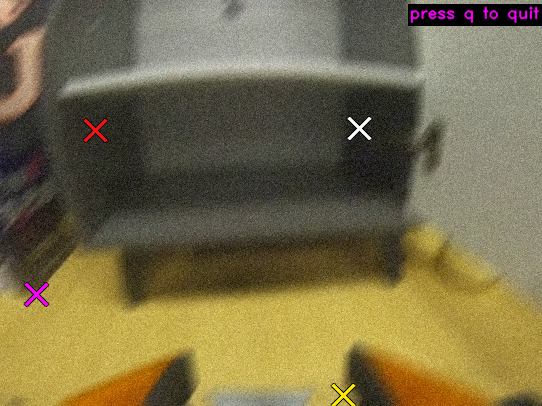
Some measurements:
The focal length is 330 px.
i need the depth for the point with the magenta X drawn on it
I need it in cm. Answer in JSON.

{"result_cm": 38}

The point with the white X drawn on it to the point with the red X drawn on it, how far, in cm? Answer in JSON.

{"result_cm": 39}

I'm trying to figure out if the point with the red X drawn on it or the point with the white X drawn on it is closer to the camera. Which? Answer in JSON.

{"result": "point with the red X drawn on it"}

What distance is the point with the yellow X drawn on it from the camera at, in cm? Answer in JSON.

{"result_cm": 24}

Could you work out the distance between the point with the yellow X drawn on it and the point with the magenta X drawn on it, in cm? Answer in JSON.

{"result_cm": 44}

